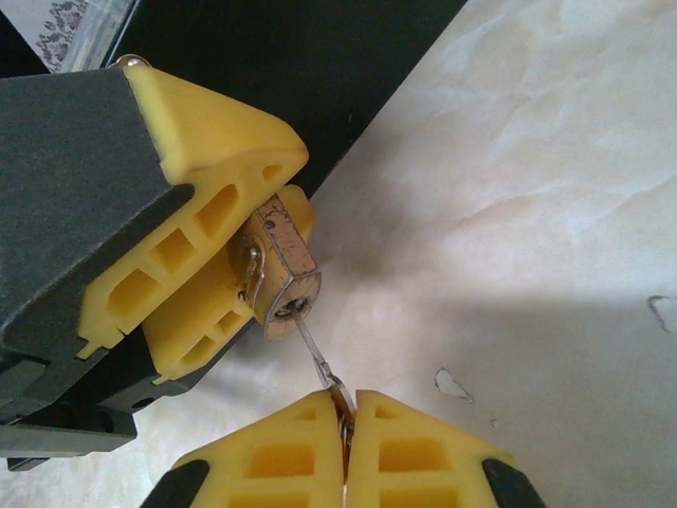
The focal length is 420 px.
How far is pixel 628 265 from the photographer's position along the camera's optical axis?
8.6 cm

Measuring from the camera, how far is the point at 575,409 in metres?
0.09

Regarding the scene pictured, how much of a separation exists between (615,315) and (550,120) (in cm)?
5.3

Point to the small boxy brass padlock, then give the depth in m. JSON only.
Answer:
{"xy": [285, 264], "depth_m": 0.096}

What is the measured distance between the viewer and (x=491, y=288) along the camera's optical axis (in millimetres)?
106

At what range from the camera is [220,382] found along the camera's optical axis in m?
0.18

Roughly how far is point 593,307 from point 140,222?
0.09 meters

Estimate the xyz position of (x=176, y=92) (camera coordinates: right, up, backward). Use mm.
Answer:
(-33, 34, -84)

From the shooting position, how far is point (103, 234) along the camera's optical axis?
68 millimetres

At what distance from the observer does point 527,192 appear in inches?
4.20

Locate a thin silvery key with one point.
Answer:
[314, 350]

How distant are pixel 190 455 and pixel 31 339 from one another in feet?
0.10

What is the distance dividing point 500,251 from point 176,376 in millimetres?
94

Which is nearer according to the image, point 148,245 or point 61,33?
point 148,245

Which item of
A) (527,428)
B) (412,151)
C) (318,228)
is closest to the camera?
(527,428)

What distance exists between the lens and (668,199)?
0.276 ft

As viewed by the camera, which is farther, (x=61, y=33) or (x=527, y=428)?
(x=61, y=33)

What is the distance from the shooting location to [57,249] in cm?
6.6

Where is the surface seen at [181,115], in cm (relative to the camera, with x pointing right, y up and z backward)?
(-3.1, 2.8, -8.0)
